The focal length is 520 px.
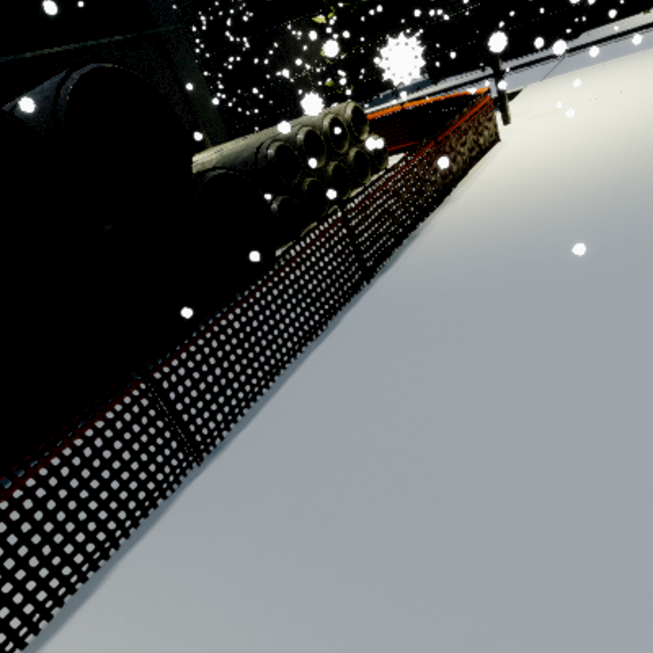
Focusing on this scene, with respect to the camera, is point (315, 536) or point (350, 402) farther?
point (350, 402)

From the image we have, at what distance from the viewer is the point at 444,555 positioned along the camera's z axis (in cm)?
284

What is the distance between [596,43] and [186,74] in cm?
1673

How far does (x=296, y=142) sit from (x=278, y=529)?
931cm

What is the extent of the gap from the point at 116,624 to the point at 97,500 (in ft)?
2.87

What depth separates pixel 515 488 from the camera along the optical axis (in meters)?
3.05

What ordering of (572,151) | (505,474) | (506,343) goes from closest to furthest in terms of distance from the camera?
(505,474), (506,343), (572,151)

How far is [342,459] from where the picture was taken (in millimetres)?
3919

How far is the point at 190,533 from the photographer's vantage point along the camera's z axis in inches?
151

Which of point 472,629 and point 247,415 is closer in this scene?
point 472,629

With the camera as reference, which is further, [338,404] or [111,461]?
[338,404]

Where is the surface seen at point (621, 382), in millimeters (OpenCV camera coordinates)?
(2086, 403, 3508)

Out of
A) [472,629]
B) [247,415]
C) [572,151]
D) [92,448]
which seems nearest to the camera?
[472,629]

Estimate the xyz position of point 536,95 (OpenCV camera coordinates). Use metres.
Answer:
(6.07, -6.58, 14.97)

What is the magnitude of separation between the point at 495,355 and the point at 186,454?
2748mm

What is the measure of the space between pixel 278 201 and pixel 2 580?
8.32 meters

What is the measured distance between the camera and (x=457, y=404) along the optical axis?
398 cm

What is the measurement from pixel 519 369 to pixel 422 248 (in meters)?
3.57

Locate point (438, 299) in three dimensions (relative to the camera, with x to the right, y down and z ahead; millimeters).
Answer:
(1254, -282, 5707)

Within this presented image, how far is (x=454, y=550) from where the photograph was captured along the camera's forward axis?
2.84 meters

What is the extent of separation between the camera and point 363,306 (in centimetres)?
630

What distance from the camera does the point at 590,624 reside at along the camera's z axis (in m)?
2.21

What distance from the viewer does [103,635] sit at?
3.28m
